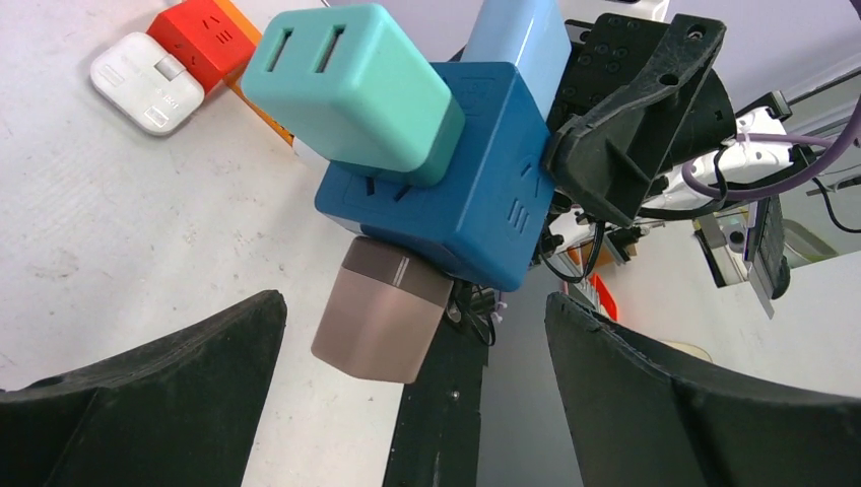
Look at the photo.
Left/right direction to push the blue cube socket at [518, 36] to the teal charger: left.
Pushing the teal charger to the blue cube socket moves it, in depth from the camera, farther
